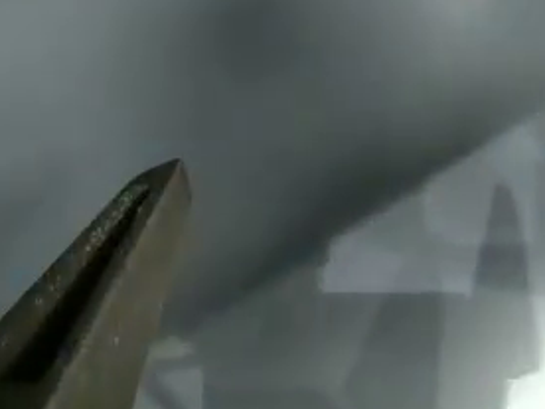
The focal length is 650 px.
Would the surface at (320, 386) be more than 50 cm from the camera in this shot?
Nope
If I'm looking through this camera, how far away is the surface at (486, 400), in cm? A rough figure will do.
19 cm
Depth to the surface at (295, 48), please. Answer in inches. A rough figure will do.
9 in
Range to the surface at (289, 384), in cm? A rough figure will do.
19 cm
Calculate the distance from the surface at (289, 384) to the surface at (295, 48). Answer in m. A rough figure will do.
0.11 m
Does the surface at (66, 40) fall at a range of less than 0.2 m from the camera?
Nope
